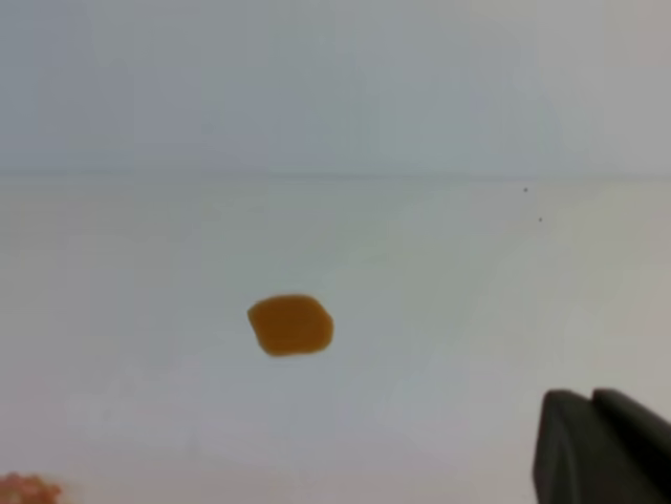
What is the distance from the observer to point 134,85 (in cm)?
51.8

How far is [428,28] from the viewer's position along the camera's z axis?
509 millimetres

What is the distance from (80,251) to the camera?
18.34 inches

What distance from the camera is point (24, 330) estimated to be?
15.42 inches

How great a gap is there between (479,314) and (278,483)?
191mm

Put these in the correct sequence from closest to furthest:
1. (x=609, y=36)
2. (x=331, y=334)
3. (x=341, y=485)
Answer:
(x=341, y=485) → (x=331, y=334) → (x=609, y=36)

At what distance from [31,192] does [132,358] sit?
0.759ft

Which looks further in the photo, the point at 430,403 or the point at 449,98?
the point at 449,98

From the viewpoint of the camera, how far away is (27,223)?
19.39 inches

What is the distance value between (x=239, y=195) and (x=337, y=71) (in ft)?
0.43

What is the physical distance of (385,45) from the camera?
0.51m

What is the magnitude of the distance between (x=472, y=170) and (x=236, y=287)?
265 mm

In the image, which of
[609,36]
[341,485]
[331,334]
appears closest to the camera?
[341,485]

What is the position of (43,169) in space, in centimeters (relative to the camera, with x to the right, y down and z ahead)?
(-24.2, -8.7, 55.4)

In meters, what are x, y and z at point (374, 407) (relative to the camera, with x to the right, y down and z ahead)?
(0.028, 0.077, 0.358)

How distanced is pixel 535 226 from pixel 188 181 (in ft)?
0.99

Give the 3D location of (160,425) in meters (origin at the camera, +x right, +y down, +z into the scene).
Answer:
(-0.086, 0.082, 0.339)

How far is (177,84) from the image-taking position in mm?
520

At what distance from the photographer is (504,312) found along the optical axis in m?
0.44

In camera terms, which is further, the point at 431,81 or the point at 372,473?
the point at 431,81

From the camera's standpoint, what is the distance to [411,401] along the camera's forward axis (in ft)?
1.19
